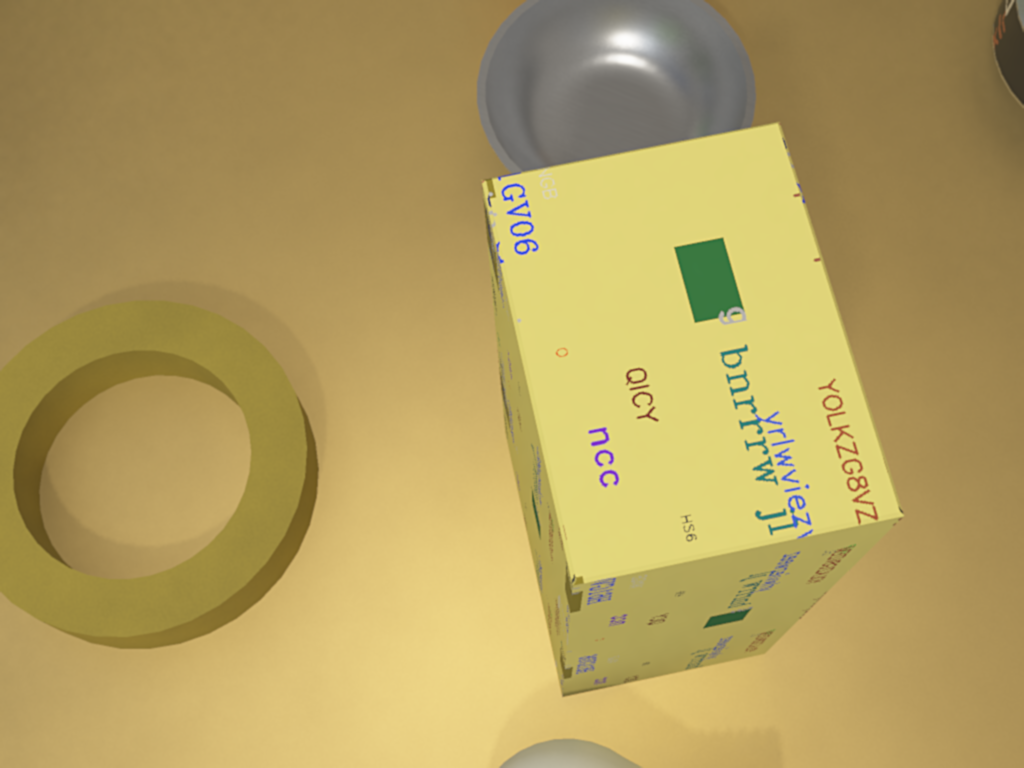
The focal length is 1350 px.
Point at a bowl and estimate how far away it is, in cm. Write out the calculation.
Location: (610, 79)
Edges: (477, 95), (741, 44)
Apparent size = √((741 − 477)² + (95 − 44)²) = 269 px
Real size ≈ 9.4 cm
Distance = focal length × real size / apparent size = 1350 × 9.4 / 269 = 47.2 cm
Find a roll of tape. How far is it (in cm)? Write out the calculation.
Location: (244, 543)
Edges: (159, 301), (159, 646)
Apparent size = 646 − 301 = 345 px
Real size ≈ 11.3 cm
Distance = focal length × real size / apparent size = 1350 × 11.3 / 345 = 44.2 cm
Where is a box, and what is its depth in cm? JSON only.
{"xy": [678, 404], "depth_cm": 26.8}
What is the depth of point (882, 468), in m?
0.263
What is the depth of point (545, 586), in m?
0.381
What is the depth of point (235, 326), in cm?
44.4
